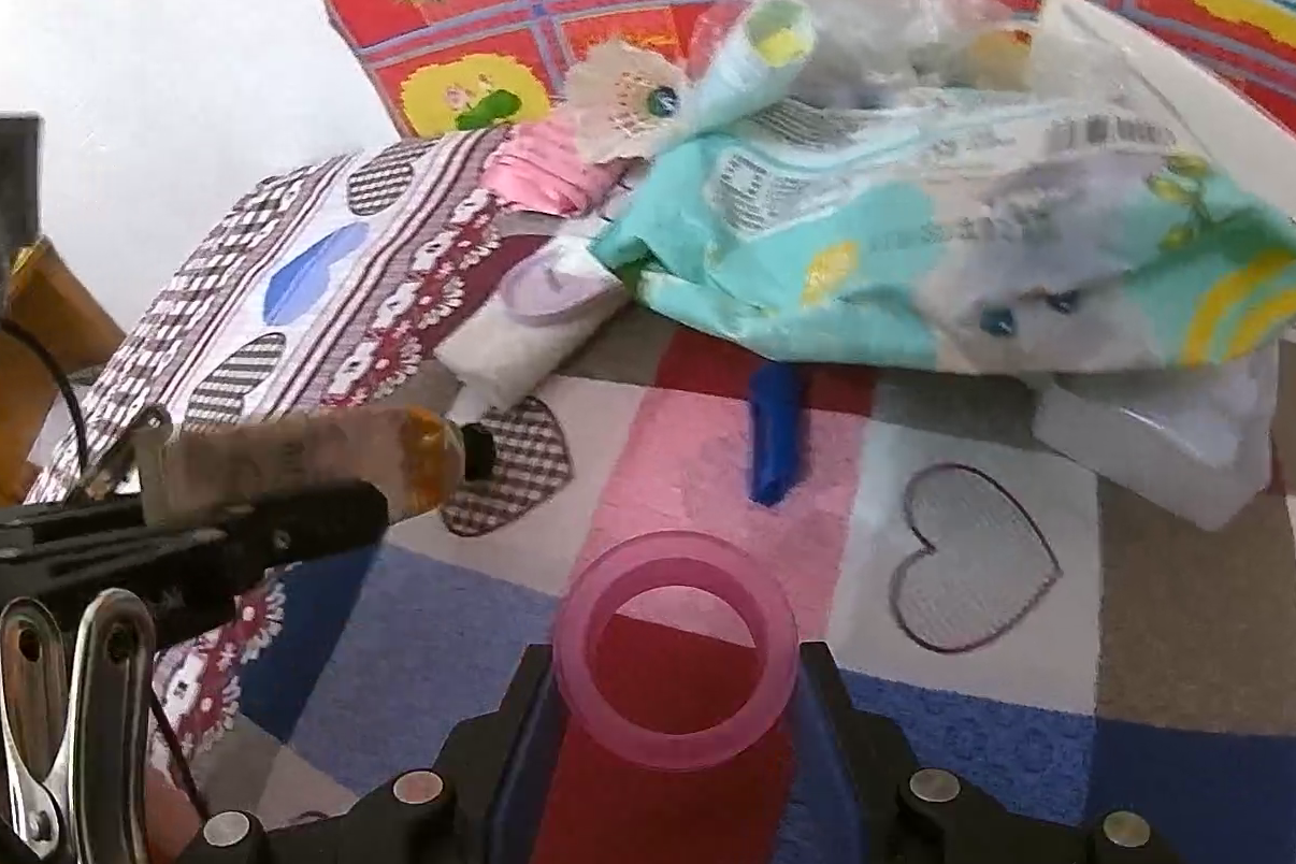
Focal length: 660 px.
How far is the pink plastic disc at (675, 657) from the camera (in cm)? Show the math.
Physical size ≈ 4.6 cm
Endpoints: (675, 531), (675, 771)
Size in pixels = 771 - 531 = 240 px
Depth = focal length · physical size / size in pixels = 660 · 4.6 / 240 = 12.6 cm
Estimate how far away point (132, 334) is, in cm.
37.3
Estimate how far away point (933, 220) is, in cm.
13.5
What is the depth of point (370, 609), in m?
0.197
